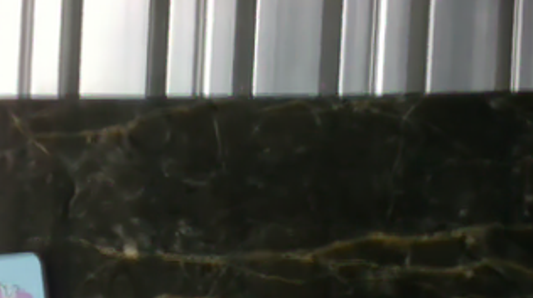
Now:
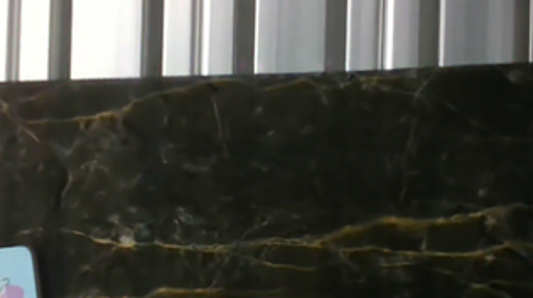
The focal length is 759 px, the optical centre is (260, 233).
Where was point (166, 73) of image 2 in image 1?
[169, 92]
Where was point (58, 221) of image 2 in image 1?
[65, 230]
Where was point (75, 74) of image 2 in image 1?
[83, 91]
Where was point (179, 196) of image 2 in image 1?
[180, 209]
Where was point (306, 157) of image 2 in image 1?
[300, 175]
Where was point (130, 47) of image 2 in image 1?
[136, 66]
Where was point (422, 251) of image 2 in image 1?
[406, 266]
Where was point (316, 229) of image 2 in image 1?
[307, 243]
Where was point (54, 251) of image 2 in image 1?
[61, 259]
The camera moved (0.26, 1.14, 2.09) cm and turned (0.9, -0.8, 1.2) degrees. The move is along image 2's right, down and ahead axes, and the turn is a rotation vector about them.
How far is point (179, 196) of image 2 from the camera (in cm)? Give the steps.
Match in image 1: (180, 209)
Lens distortion: small
With the camera's turn undone = (180, 209) rotated by (-0.9, 0.8, -1.2) degrees = (190, 223)
Disparity in y = 223 - 196 = 27 px
Pixels from centre = 223 - 233 = -10 px
Depth = (focal length * move down - pixels from centre * move ahead) / disparity = (759 * 1.14 - (-10) * 2.09) / 27 = (865.26 - (-20.9)) / 27 = 886.16 / 27 = 32.8 cm
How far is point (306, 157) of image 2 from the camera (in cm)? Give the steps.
Match in image 1: (300, 175)
Lens distortion: small
With the camera's turn undone = (300, 175) rotated by (-0.9, 0.8, -1.2) degrees = (309, 186)
Disparity in y = 186 - 157 = 29 px
Pixels from centre = 186 - 233 = -47 px
Depth = (focal length * move down - pixels from centre * move ahead) / disparity = (759 * 1.14 - (-47) * 2.09) / 29 = (865.26 - (-98.23)) / 29 = 963.49 / 29 = 33.2 cm
